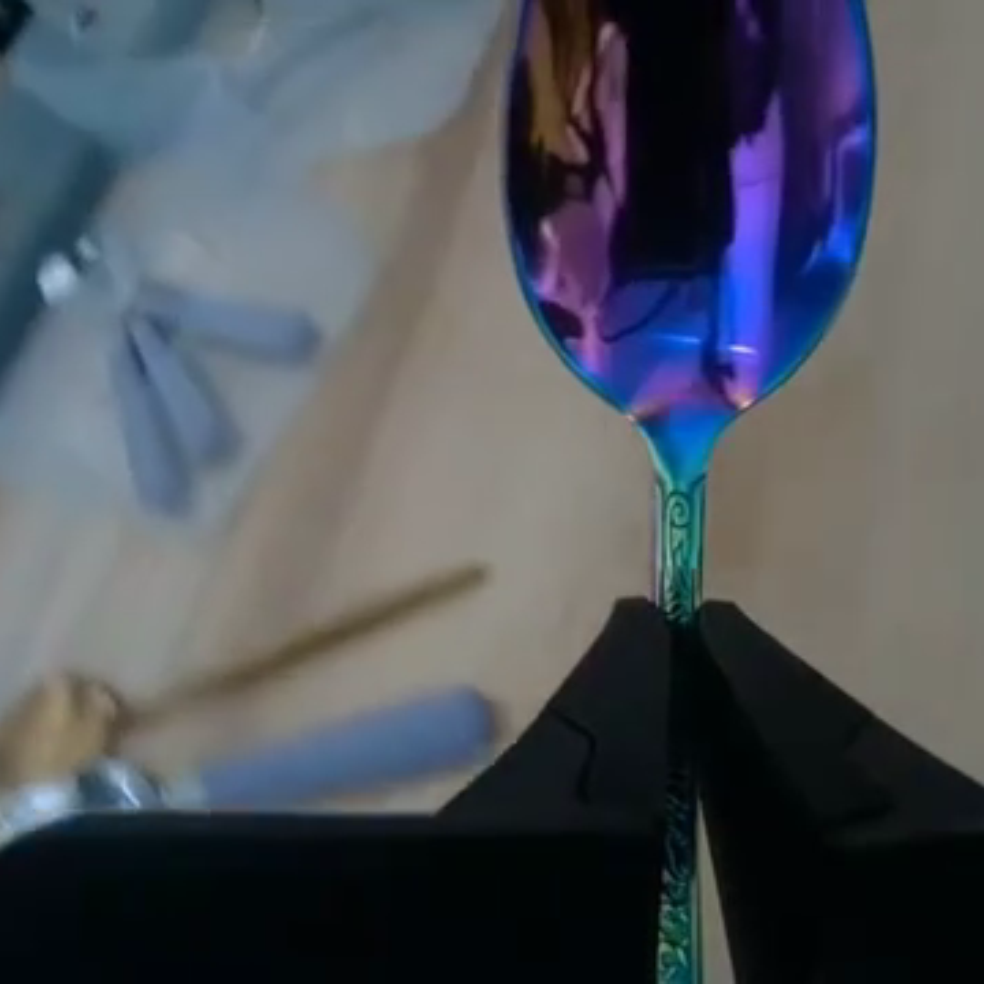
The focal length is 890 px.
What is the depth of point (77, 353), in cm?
40.0
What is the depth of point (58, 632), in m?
0.31
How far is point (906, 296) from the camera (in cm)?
21.6
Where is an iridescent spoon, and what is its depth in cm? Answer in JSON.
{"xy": [692, 118], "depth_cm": 9.4}
